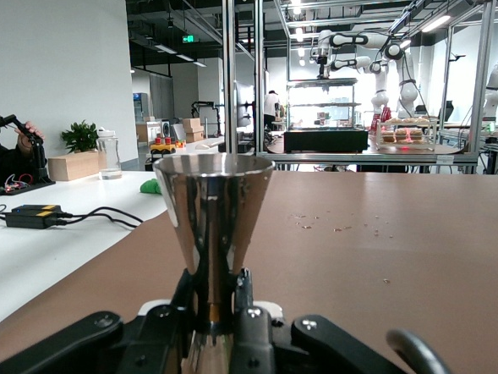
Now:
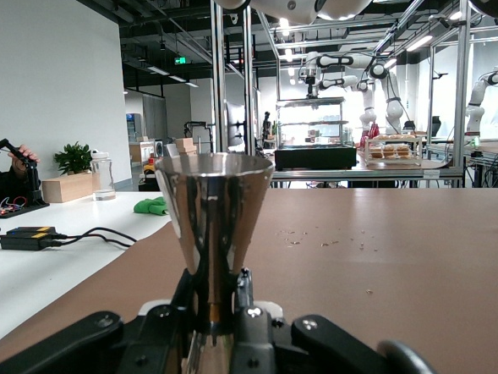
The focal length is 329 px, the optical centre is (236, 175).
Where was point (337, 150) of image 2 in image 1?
[348, 133]
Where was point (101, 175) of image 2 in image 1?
[108, 154]
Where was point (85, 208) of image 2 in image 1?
[91, 187]
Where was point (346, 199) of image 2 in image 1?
[357, 183]
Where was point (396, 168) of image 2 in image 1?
[408, 153]
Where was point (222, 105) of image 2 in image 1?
[232, 85]
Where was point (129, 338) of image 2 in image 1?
on the gripper
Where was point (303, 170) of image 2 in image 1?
[312, 153]
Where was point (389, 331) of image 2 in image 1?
[409, 323]
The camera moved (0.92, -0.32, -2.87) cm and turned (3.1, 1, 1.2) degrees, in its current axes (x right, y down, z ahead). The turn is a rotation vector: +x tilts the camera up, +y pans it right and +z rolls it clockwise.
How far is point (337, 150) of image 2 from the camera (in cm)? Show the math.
Match in image 1: (348, 133)
Lens distortion: small
Corrected for the turn = (348, 133) rotated by (-3.1, -1, -1.2) degrees = (340, 149)
Disparity in x = 340 - 337 = 3 px, too small to triangulate
Depth by eye ~ 197.2 cm
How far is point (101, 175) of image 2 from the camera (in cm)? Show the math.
Match in image 1: (108, 154)
Lens distortion: small
Corrected for the turn = (108, 154) rotated by (-3.1, -1, -1.2) degrees = (101, 175)
Disparity in x = 101 - 101 = 0 px, too small to triangulate
Depth by eye ~ 138.8 cm
